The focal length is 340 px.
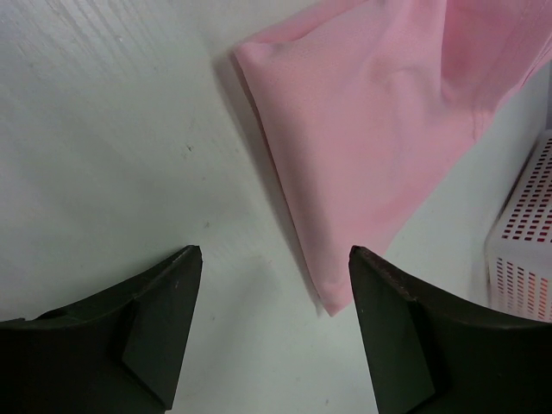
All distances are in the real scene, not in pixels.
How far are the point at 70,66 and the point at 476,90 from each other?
245 millimetres

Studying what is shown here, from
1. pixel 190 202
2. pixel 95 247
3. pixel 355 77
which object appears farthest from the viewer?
pixel 355 77

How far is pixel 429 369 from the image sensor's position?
2.73 inches

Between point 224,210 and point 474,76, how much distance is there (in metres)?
0.193

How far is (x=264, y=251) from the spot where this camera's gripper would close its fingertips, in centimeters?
3.3

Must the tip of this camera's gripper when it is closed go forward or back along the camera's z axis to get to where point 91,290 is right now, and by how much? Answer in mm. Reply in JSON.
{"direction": "back", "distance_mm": 25}

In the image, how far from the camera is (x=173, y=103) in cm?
13.2

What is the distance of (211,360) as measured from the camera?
0.171 metres

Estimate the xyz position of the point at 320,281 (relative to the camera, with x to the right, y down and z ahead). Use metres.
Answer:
(0.029, 0.046, 0.207)

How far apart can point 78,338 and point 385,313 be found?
78 mm

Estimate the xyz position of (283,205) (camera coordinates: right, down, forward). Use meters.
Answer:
(0.006, 0.000, 0.185)

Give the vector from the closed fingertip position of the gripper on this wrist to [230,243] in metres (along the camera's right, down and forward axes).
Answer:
(-0.021, -0.002, 0.016)

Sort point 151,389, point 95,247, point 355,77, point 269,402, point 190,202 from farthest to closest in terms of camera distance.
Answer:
point 269,402 > point 355,77 > point 190,202 > point 95,247 > point 151,389

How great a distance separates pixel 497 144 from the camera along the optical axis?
0.423 meters

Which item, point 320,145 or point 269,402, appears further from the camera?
point 269,402

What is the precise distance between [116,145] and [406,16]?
0.518 ft

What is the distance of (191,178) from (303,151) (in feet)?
0.167

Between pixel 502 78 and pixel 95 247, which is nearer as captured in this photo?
pixel 95 247

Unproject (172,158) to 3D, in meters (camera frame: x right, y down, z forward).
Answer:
(-0.040, -0.019, 0.136)

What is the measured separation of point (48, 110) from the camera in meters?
0.105

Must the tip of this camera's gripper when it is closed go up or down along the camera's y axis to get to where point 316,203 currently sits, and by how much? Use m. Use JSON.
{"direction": "up", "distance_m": 0.022}

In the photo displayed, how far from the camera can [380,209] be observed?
21.9 centimetres

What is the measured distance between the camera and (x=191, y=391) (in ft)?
0.545

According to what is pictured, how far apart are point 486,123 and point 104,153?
27.6 cm

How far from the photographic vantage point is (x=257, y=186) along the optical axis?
16.9cm

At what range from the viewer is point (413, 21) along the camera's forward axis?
0.180 m

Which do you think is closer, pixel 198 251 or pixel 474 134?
pixel 198 251
